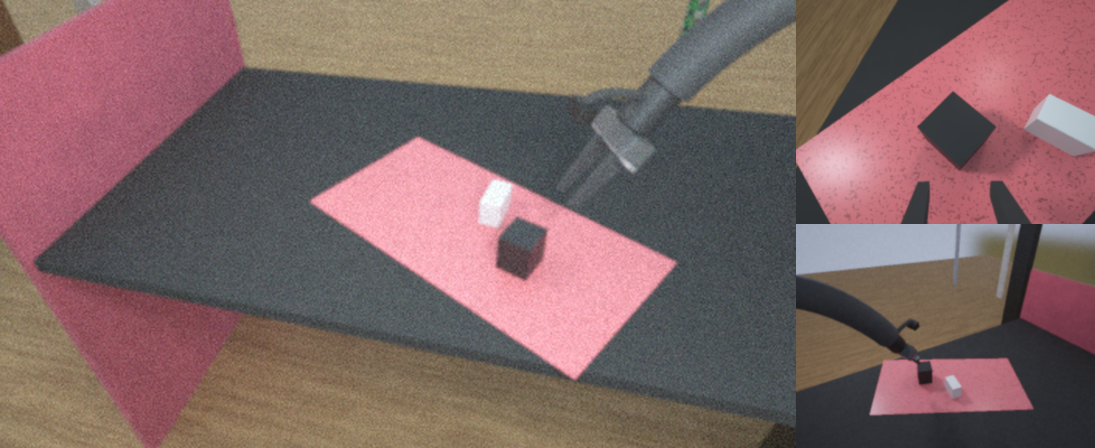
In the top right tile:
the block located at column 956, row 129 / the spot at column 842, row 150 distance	168 mm
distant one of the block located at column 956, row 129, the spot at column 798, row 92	The spot at column 798, row 92
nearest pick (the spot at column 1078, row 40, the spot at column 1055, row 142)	The spot at column 1055, row 142
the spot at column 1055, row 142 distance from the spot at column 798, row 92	1241 mm
